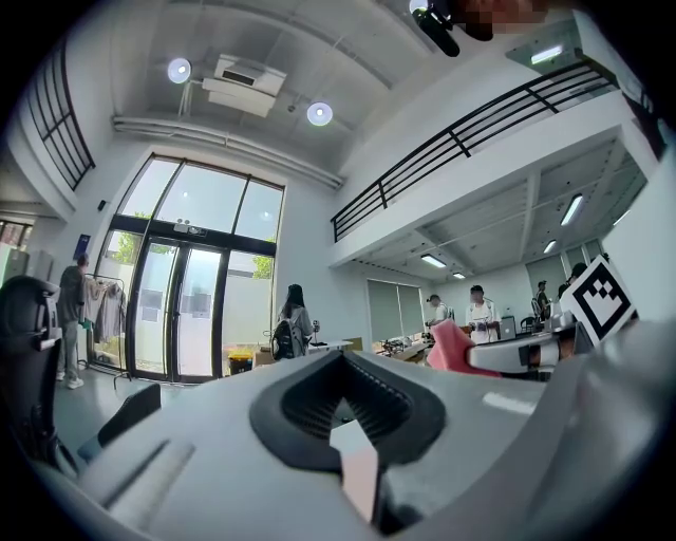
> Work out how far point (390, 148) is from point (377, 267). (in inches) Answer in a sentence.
distance from point (390, 148) to point (377, 267) is roughly 115.0 in
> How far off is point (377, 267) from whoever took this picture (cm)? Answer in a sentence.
From the viewpoint of this photo, point (377, 267) is 438.1 cm away.
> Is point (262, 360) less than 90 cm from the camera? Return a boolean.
false
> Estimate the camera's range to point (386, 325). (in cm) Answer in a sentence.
Point (386, 325) has a depth from the camera of 404.9 cm.
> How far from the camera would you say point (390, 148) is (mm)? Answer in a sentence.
The distance between the lens and point (390, 148) is 2609 mm.
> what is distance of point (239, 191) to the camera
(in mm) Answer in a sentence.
The camera sees point (239, 191) at a depth of 2883 mm.
